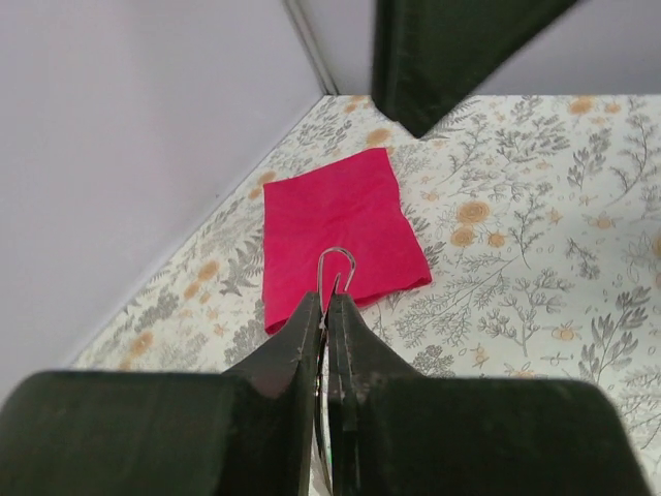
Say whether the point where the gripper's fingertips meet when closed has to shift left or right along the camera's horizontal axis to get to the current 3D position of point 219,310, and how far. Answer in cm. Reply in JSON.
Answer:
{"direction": "left", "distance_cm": 15.9}

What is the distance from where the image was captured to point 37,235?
0.587 m

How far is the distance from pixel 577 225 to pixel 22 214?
72.2 centimetres

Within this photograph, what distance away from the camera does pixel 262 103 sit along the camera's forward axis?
81.0 cm

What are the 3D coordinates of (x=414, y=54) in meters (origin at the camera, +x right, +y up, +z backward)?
(0.020, 0.050, -0.099)

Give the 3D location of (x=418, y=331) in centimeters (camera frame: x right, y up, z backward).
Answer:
(9.1, -8.2, -42.7)

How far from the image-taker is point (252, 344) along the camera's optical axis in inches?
20.01

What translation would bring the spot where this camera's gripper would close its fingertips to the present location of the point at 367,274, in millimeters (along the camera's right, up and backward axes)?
(44, -6, -328)

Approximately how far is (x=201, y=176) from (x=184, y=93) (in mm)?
147

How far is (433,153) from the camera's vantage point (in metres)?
0.604

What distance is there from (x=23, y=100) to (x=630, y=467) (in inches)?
27.88

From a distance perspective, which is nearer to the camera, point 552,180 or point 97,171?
point 552,180

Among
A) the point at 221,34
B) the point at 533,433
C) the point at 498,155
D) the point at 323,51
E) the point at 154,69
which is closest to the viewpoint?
the point at 533,433

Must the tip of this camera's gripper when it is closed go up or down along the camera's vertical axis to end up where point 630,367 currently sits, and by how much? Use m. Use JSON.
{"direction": "down", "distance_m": 0.075}

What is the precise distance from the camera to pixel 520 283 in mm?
414

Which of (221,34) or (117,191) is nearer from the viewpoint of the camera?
(117,191)

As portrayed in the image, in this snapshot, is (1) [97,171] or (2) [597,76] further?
(1) [97,171]

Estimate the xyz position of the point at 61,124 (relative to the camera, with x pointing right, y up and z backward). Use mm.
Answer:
(-393, 187, -575)

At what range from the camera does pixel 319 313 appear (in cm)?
12.0

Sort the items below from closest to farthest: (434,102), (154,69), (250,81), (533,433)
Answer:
(533,433) < (434,102) < (154,69) < (250,81)

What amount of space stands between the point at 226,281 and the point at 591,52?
61.3 centimetres

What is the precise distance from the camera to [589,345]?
35.0 cm

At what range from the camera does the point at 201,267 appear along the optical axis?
659mm

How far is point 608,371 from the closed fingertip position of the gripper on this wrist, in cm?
30.8

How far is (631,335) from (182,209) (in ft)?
2.253

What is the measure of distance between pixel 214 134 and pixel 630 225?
65.9 centimetres

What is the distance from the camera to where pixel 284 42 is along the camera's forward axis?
31.86 inches
